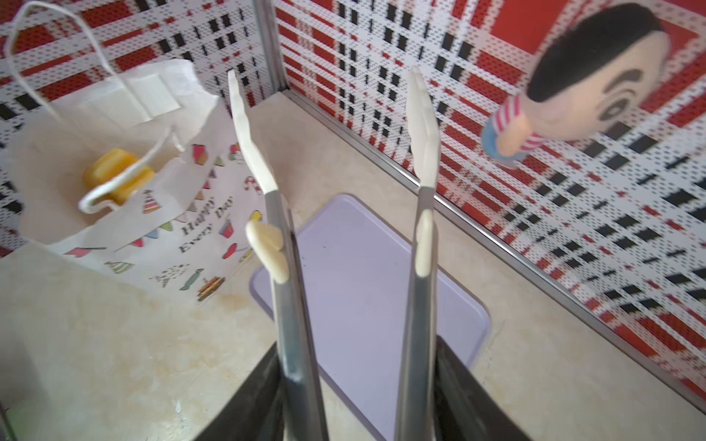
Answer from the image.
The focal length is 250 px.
Q: Along the approach direction, how far is the white paper bag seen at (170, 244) past the fingertips?
A: about 180 mm
Q: How far is the lavender tray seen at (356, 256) in front of your fingers, counting only the gripper's forward direction?
A: about 345 mm
Q: Must the end effector translate rightward to align with the white paper bag? Yes or no?
A: no
